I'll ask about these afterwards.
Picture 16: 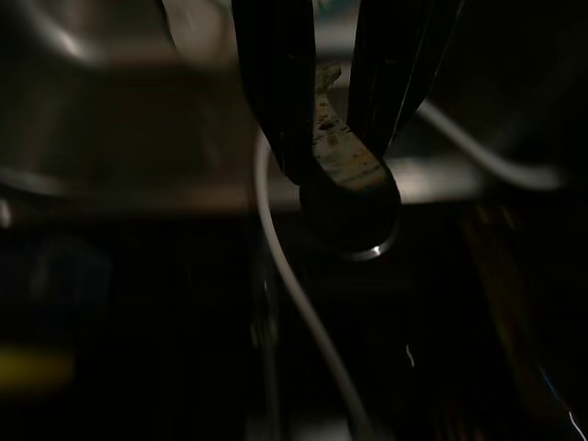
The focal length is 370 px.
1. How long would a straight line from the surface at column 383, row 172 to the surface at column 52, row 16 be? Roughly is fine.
about 46 centimetres
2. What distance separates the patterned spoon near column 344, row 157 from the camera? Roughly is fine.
about 8 centimetres
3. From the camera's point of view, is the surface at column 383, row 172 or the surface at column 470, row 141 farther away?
the surface at column 470, row 141
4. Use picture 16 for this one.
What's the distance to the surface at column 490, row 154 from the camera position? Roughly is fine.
about 36 centimetres
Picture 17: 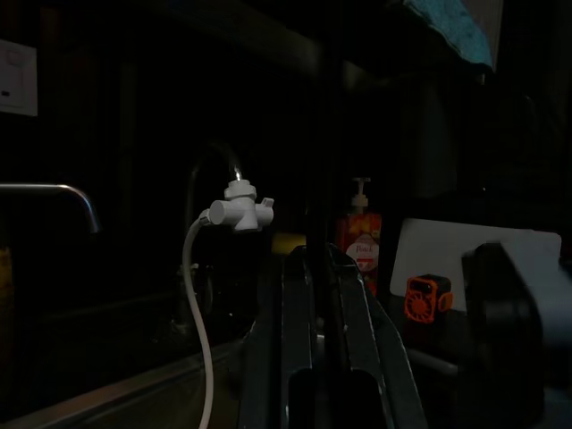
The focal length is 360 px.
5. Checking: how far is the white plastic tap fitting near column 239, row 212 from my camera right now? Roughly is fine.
about 43 centimetres
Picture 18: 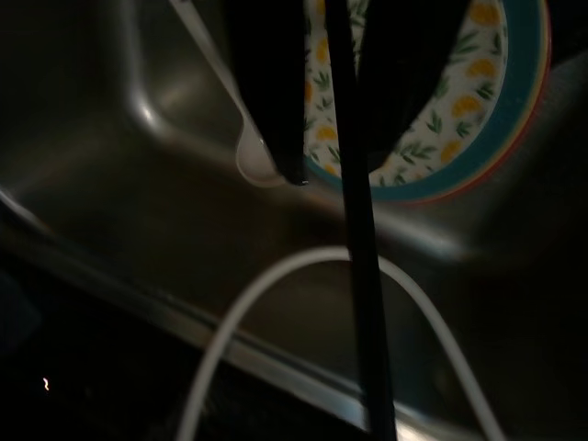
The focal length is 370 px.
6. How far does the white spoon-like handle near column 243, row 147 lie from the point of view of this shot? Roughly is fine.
about 40 centimetres
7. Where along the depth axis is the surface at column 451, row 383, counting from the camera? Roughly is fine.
about 30 centimetres
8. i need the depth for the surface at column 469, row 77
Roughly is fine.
about 25 centimetres
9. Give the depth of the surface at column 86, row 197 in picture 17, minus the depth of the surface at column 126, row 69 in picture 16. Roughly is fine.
-12 centimetres
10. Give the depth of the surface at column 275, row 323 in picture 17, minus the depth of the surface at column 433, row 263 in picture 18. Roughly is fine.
-30 centimetres
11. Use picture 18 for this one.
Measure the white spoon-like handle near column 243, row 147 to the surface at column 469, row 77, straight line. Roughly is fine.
about 23 centimetres
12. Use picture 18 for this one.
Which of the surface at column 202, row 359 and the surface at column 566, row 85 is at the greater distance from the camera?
the surface at column 202, row 359
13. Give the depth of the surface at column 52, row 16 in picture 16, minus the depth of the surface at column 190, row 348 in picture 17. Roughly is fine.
-18 centimetres
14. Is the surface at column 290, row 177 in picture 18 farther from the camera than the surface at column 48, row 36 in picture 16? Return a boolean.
false
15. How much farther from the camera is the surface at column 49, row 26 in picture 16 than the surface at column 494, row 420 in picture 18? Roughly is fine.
12 centimetres
